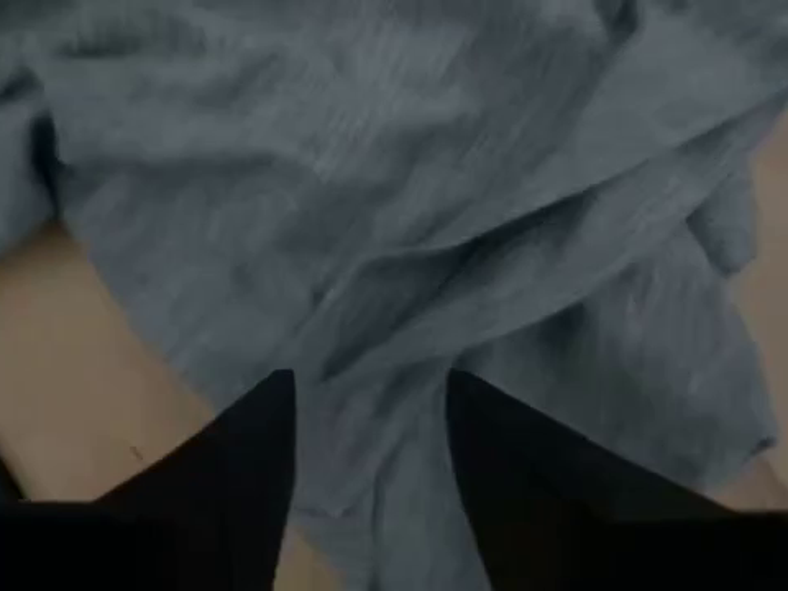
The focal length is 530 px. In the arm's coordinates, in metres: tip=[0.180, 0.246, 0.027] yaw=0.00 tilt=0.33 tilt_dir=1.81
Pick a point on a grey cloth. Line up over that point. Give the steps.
Grey cloth: pixel (383, 191)
Where the gripper would land: (371, 370)
Offset right in the picture ≈ 0.003 m
Offset up in the picture ≈ 0.044 m
Picture right, in the arm's axes = (cos(yaw), sin(yaw)) = (cos(0.00), sin(0.00)) = (1.000, 0.000)
Picture up, in the arm's axes = (-sin(yaw), cos(yaw)) = (0.000, 1.000)
Move = offset right × picture right + offset up × picture up = 0.003 × (1.000, 0.000) + 0.044 × (0.000, 1.000) = (0.003, 0.044) m
Target = tip + move = (0.180, 0.246) + (0.003, 0.044) = (0.183, 0.290) m
Length of the move = √(0.003² + 0.044²) = 0.044 m
Lined up already (within 0.02 m)? 0.044 ≥ 0.02, so no
